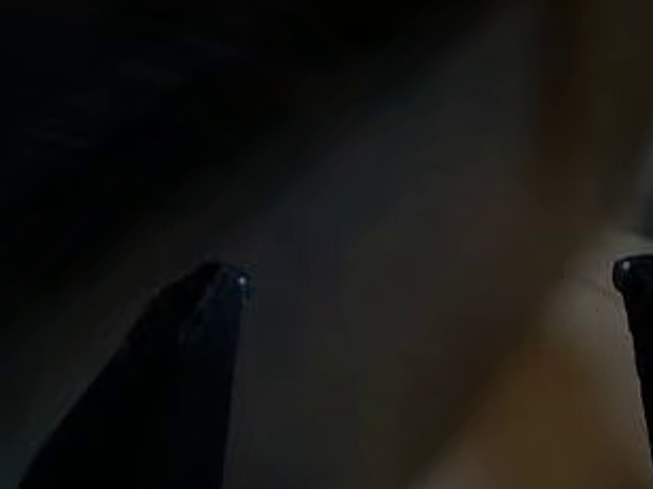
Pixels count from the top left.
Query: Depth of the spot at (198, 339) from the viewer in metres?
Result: 0.091 m.
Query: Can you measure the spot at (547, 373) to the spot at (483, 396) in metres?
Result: 0.078 m.
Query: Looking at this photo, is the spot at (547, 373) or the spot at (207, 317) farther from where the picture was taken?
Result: The spot at (547, 373).
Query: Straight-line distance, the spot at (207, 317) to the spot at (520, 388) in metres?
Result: 0.849 m.
